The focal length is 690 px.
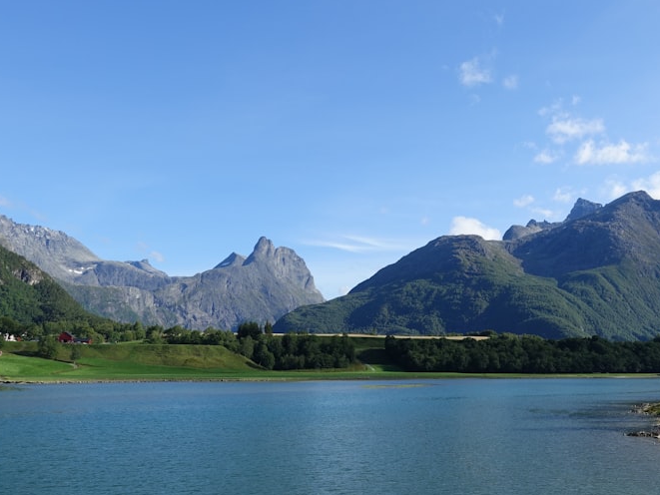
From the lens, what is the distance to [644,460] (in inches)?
2701

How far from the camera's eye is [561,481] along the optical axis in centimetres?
5851

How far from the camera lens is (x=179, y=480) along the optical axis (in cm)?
6242

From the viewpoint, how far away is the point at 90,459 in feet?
246

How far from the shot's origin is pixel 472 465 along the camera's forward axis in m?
68.3

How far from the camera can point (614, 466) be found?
6549 centimetres

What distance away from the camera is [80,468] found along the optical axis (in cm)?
6935

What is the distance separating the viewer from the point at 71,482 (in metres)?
62.2

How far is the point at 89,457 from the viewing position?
3012 inches
